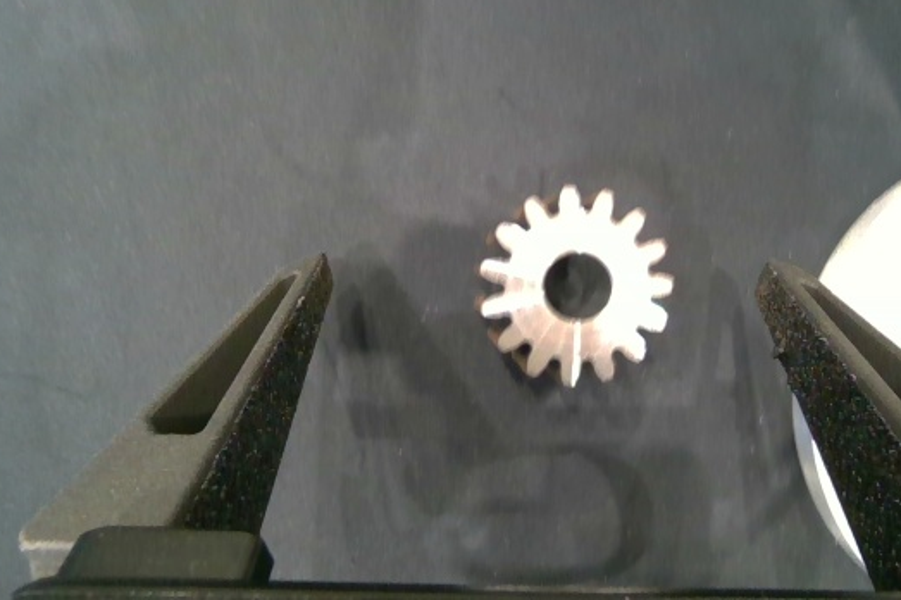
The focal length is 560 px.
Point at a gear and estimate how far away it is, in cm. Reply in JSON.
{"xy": [569, 338], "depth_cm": 12.5}
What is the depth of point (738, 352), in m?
0.152
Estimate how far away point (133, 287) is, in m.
0.135
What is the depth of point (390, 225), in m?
0.141
